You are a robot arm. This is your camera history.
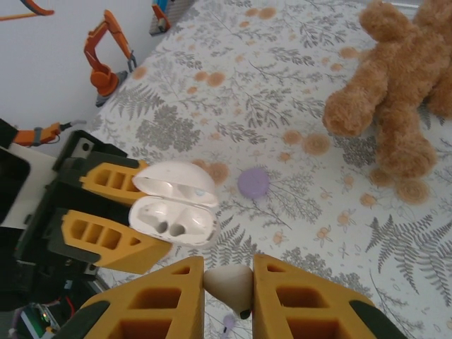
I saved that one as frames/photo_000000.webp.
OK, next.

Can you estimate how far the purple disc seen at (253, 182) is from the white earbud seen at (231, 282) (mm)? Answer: 352
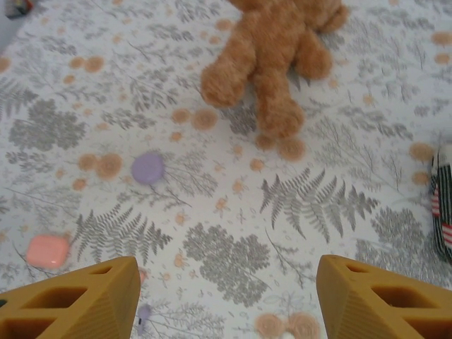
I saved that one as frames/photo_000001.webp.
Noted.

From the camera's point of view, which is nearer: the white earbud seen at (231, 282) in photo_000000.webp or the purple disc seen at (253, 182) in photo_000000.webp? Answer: white earbud
